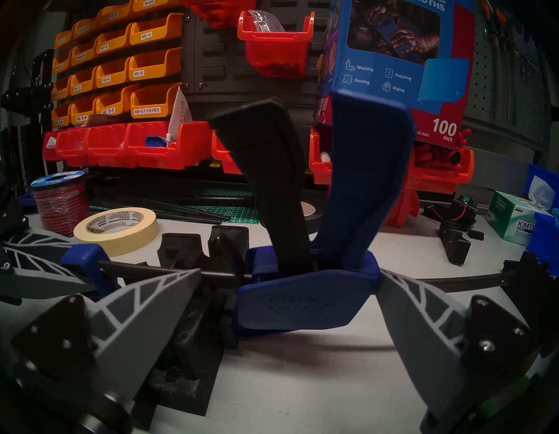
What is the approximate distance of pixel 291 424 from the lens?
0.104 metres

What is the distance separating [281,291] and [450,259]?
28.9 cm

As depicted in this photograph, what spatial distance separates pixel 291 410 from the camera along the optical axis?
0.112m

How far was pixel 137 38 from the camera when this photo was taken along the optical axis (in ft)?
1.111

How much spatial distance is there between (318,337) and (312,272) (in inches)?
3.49

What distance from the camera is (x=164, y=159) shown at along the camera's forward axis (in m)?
0.326

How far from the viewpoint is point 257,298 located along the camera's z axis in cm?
11.2

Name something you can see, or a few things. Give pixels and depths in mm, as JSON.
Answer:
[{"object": "clamp", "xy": [301, 290], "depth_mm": 106}, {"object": "black trigger", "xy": [269, 181], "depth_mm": 86}]

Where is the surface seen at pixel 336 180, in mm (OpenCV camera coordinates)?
(24, -14, 83)

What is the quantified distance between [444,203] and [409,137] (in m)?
0.530

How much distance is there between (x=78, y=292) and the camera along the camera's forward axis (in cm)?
11.9

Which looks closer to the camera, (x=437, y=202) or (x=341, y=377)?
(x=341, y=377)

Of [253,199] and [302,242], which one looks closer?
[302,242]

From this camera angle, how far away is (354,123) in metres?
0.067

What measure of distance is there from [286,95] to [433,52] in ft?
0.948

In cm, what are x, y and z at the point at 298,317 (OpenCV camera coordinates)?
(1.3, 5.8, 11.7)

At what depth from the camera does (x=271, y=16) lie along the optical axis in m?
0.286

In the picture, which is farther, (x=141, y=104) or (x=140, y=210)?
(x=141, y=104)
